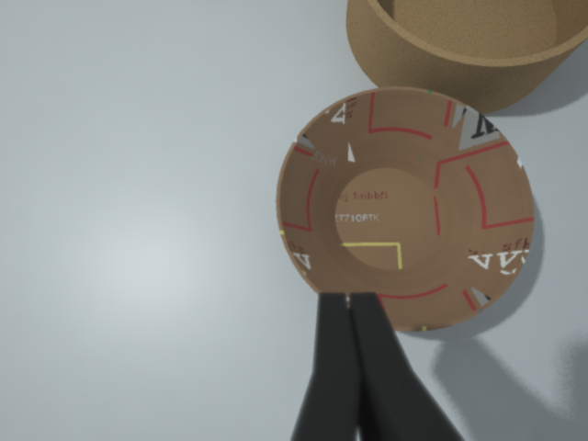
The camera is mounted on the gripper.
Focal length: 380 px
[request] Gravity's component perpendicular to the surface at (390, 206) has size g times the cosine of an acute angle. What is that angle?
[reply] Approximately 0°.
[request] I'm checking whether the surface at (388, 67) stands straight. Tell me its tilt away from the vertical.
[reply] Approximately 1°.
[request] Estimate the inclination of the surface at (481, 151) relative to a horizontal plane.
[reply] Approximately 51°.
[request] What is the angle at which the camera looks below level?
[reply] Approximately 76°.
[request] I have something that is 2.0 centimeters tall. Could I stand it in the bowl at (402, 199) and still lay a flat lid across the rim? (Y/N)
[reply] Y.
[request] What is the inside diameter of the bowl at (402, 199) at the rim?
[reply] Approximately 10.7 centimeters.
